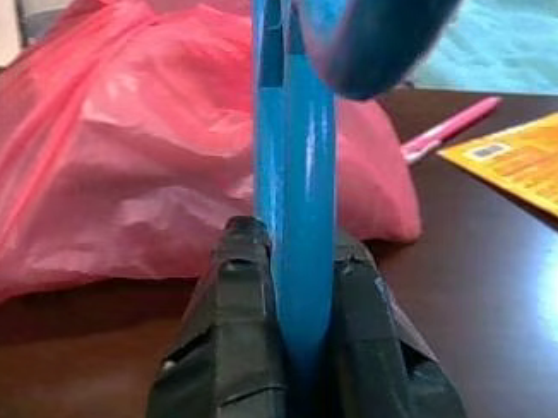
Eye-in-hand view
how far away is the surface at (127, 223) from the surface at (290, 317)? 201 millimeters
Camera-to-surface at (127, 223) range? 270 millimeters
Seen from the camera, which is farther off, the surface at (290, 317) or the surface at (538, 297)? the surface at (538, 297)
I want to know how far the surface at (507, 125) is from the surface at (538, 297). 178 millimeters
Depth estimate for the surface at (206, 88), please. 277 millimeters
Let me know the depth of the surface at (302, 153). 77 millimeters
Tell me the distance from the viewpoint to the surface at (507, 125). 466 millimeters
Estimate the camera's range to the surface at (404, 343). 77 millimeters
